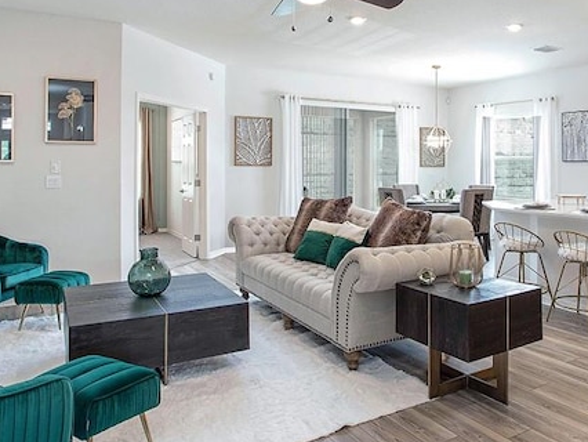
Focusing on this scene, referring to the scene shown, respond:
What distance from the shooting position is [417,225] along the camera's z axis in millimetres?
3721

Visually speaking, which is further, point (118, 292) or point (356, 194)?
point (356, 194)

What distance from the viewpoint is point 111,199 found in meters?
5.41

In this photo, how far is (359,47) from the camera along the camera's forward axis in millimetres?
6523

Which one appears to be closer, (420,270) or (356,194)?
(420,270)

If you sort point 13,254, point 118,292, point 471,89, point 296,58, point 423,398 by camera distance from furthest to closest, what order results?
1. point 471,89
2. point 296,58
3. point 13,254
4. point 118,292
5. point 423,398

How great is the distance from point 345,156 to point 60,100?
5293 millimetres

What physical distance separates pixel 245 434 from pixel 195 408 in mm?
401

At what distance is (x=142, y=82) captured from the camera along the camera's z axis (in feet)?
19.0

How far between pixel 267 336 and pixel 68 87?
3.15 meters

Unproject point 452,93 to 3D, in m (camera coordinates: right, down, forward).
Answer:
(2.95, -2.38, 9.61)

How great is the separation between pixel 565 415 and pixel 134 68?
16.5ft

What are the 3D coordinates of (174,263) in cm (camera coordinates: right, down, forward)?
(-165, 59, 732)

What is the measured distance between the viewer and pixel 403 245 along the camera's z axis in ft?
12.0

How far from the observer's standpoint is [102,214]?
17.7ft

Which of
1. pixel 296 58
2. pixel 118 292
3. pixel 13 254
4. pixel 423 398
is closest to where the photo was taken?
pixel 423 398

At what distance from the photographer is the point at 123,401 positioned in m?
2.17

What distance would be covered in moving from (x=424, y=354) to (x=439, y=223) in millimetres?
964

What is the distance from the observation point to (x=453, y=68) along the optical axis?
25.4 feet

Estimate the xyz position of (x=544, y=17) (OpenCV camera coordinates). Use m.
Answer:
(2.47, -2.01, 5.06)

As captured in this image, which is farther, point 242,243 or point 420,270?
point 242,243

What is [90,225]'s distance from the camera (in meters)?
5.35

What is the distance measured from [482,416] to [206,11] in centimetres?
420
